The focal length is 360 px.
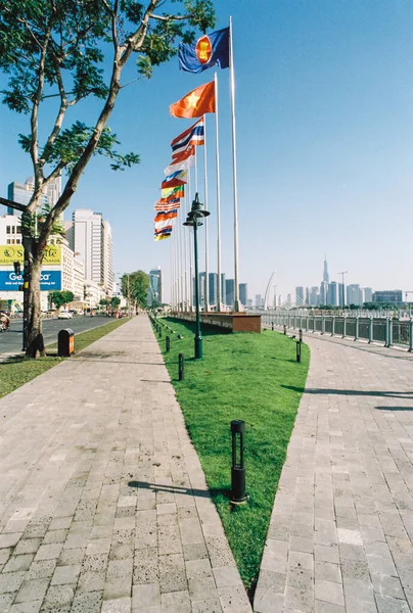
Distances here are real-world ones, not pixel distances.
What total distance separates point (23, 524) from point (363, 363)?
41.4 feet

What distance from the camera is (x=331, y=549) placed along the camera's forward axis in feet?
10.7

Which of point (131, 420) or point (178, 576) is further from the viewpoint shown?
point (131, 420)

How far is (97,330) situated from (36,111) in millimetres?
24002

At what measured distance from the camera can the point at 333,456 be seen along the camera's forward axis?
17.6ft

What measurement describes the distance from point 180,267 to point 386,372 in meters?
45.7

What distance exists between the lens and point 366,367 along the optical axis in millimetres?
12758

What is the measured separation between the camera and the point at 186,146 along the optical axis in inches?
909

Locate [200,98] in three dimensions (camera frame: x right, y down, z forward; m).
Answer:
(-0.30, -11.17, 19.48)

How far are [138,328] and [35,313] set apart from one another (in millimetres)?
24695

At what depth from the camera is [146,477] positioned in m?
4.70

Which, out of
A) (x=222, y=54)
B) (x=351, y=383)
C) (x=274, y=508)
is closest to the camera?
(x=274, y=508)

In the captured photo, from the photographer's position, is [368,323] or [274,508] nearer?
[274,508]

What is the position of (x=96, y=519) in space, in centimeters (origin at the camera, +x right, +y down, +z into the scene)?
(-114, 221, 376)

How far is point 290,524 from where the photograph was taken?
364 cm

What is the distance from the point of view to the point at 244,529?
3516 mm

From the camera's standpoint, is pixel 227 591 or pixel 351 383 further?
pixel 351 383

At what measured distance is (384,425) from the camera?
6672 millimetres

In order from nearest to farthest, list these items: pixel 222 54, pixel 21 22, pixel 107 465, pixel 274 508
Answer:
pixel 274 508
pixel 107 465
pixel 21 22
pixel 222 54

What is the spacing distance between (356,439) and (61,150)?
1293 centimetres

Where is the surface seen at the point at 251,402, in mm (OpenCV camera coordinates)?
(977, 2053, 7797)

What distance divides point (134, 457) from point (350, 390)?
20.4 feet

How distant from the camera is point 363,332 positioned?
22.3 m
